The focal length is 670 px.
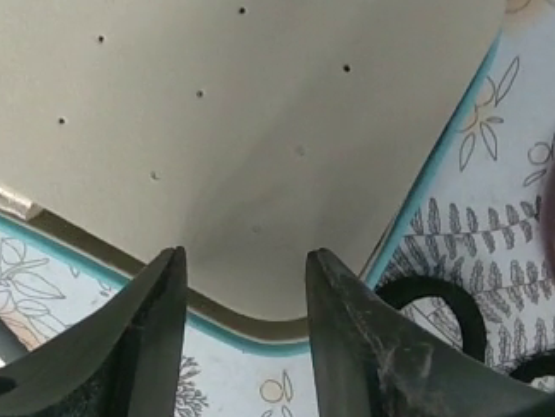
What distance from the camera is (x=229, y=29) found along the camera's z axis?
14.5cm

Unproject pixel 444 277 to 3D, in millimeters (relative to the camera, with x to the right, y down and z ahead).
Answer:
(47, 20, 193)

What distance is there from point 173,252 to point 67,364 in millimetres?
58

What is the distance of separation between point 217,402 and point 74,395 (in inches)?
5.82

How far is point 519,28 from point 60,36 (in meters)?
0.116

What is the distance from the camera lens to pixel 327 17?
0.143m

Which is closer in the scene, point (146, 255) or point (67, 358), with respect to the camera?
point (67, 358)

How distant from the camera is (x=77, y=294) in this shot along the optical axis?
20.7 centimetres

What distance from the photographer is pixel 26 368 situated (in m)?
0.082

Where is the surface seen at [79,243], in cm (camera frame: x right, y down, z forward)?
(-4.9, 0.9, 16.3)

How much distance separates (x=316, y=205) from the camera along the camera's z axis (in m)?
0.152

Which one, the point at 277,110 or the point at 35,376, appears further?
the point at 277,110

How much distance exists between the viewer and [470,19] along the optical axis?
141 mm

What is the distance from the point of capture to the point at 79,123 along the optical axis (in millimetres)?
152

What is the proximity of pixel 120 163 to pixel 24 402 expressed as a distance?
93 mm

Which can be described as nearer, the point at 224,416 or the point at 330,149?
the point at 330,149

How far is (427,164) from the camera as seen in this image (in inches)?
5.99
